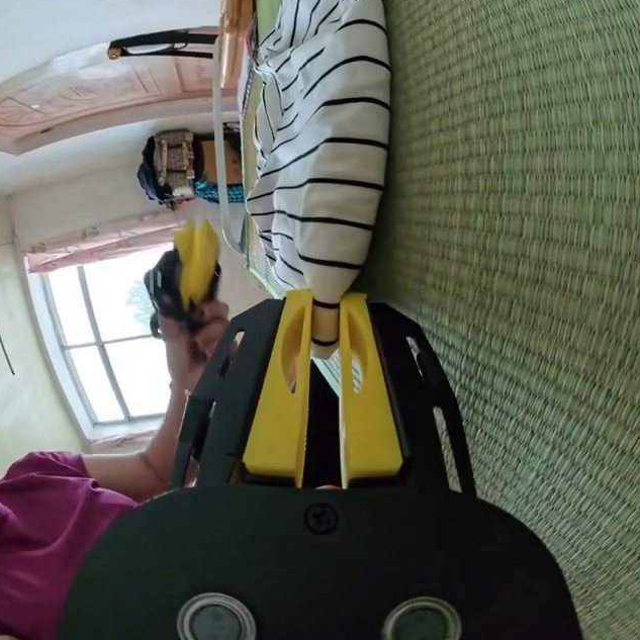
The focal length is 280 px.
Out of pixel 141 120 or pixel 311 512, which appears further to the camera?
pixel 141 120

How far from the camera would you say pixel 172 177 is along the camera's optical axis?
2.002 meters

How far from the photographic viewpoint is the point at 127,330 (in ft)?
11.124

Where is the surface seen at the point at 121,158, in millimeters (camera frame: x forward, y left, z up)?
(2215, 2053, 1621)

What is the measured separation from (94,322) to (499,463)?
444.4 centimetres

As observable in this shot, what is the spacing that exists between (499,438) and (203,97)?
8.076 feet

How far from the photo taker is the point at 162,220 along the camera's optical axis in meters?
2.758

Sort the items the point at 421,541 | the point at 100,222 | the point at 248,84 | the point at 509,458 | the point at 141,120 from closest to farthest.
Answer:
the point at 421,541, the point at 509,458, the point at 248,84, the point at 141,120, the point at 100,222

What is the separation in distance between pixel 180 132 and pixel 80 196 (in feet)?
5.406

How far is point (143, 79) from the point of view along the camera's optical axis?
114.0 cm

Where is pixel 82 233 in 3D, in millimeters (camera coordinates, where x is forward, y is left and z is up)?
(2541, 2777, 964)

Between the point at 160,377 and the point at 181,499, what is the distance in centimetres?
447.3

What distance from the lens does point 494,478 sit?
0.115m

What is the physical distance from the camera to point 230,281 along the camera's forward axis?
3.303 metres

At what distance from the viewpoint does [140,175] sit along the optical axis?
6.819ft

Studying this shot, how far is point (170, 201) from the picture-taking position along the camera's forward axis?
2.350 m

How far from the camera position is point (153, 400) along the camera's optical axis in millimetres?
3905

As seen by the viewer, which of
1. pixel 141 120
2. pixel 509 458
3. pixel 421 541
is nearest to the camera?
pixel 421 541

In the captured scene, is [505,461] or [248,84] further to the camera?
[248,84]

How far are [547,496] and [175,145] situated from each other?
8.889 ft

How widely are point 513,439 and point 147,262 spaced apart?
12.184 ft

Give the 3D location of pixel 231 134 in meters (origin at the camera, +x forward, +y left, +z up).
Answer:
(2.173, 0.818, 1.658)

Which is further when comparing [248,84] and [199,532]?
[248,84]
